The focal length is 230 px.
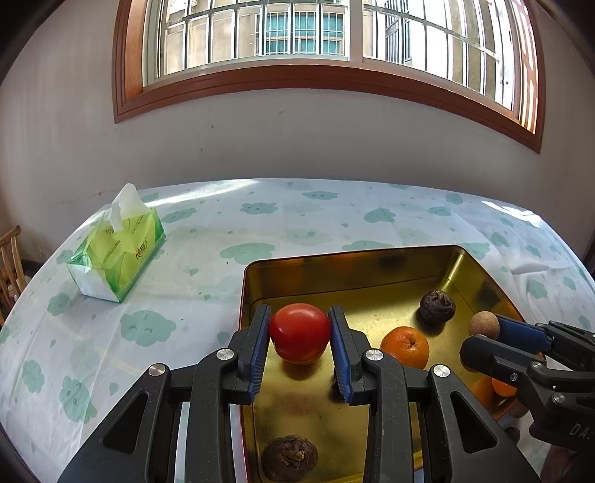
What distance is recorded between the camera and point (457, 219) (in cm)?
36.5

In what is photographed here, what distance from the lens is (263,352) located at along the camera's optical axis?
0.296ft

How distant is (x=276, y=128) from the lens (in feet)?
1.737

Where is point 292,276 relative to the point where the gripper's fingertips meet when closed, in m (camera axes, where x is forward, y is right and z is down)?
(0.074, -0.006, -0.013)

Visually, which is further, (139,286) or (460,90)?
(460,90)

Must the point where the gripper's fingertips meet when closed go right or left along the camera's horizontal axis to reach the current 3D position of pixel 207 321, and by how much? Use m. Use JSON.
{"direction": "left", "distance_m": 0.085}

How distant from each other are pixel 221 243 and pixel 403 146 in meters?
0.535

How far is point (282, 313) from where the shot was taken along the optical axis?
106 mm

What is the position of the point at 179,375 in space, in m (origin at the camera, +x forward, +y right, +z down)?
(0.068, -0.045, 0.046)

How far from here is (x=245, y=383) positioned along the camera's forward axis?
6.9 cm

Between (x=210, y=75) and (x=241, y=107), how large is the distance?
134 millimetres

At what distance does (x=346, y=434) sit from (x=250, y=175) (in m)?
0.617

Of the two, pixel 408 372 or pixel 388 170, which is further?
pixel 388 170

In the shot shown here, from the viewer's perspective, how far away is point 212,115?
50.4 cm

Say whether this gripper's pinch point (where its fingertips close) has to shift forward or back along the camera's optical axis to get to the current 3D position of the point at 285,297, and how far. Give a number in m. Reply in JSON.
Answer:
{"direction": "forward", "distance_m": 0.089}

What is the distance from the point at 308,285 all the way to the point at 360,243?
121mm

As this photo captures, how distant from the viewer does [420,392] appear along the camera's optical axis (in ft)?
0.202

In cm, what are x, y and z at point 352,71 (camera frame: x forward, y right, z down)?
(42.0, 13.1, -44.4)

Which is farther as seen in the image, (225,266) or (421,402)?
(225,266)

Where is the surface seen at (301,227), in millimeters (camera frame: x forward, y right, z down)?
(332, 4, -36)

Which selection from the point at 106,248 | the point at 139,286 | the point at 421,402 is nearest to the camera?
the point at 421,402

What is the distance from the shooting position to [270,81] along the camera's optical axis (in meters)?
0.448

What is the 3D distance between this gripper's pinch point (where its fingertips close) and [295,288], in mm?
84

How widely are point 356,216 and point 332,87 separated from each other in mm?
360

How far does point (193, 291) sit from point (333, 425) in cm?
18.7

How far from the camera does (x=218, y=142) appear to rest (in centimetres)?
55.0

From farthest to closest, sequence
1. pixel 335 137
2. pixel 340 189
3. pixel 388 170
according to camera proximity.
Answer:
pixel 388 170, pixel 335 137, pixel 340 189
